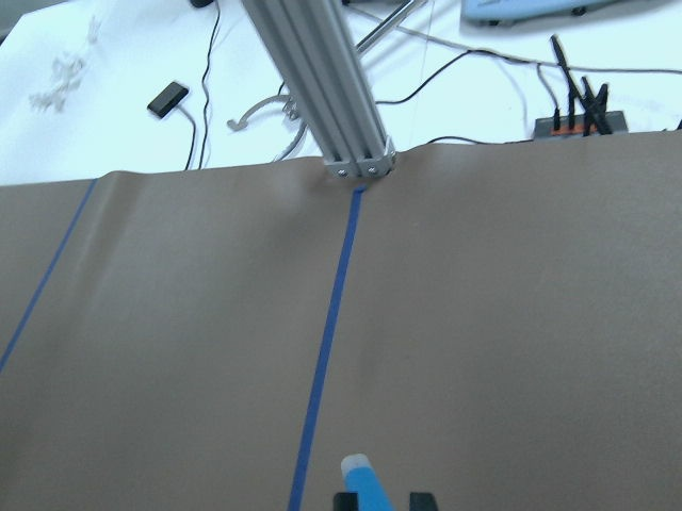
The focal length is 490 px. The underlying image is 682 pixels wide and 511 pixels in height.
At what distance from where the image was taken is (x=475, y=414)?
36.4 centimetres

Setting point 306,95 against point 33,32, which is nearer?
point 306,95

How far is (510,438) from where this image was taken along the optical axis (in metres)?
0.349

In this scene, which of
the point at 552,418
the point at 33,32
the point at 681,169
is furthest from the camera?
the point at 33,32

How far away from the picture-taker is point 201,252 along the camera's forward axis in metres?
0.542

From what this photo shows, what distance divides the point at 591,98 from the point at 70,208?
0.653 meters

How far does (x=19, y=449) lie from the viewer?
1.615 ft

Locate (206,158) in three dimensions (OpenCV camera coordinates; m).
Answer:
(-0.216, -0.153, 0.787)

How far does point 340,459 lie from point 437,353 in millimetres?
112

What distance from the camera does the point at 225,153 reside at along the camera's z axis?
30.50 inches

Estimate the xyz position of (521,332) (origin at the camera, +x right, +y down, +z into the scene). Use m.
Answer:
(0.140, 0.062, 0.383)

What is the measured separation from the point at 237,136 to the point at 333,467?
56.2cm

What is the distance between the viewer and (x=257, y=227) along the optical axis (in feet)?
1.744

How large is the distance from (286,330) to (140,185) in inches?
12.57

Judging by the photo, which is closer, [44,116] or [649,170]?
[649,170]

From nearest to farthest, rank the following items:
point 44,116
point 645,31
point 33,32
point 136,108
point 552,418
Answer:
point 552,418 < point 645,31 < point 136,108 < point 44,116 < point 33,32

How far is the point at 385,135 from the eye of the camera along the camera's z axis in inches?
18.92

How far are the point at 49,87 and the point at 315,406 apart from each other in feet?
3.472

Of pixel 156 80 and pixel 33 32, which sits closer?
pixel 156 80

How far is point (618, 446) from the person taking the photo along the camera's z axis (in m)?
0.325

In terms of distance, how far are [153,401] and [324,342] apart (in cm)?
17.7

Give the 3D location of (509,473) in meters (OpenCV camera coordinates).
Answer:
(0.116, 0.151, 0.338)

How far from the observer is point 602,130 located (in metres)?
0.485
